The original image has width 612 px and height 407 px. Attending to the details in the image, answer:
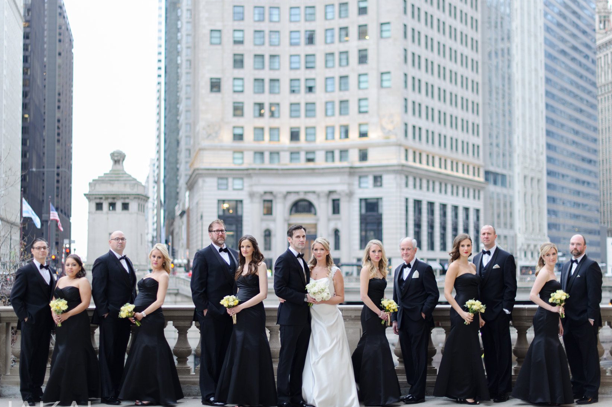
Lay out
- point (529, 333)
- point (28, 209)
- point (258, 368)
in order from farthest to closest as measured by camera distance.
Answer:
1. point (28, 209)
2. point (529, 333)
3. point (258, 368)

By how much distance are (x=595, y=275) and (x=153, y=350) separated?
644cm

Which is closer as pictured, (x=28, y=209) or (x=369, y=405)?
(x=369, y=405)

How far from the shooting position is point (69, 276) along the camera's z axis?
1133 centimetres

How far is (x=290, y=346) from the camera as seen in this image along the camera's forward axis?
1104cm

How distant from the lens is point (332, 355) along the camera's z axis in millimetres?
10931

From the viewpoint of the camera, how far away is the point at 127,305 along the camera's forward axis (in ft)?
36.3

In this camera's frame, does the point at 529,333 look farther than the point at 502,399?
Yes

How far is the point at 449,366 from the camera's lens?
1125cm

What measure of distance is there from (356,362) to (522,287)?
6120cm

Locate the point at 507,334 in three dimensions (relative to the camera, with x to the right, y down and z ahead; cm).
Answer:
(301, 196, 1172)

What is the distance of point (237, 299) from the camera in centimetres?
1094

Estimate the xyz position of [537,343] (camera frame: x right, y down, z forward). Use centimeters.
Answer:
(328, 198, 1111)

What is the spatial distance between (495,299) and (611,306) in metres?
1.83

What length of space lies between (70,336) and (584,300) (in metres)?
7.40

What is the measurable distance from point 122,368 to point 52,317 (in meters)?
1.25

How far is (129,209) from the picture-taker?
6553cm

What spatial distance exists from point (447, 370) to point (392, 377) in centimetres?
82

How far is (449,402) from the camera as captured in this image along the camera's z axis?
11297 mm

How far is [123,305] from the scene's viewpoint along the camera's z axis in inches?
446

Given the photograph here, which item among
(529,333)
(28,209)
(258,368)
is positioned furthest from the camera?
(28,209)

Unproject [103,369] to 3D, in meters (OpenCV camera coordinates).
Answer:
(-2.90, 2.39, 11.21)

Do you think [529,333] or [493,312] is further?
[529,333]
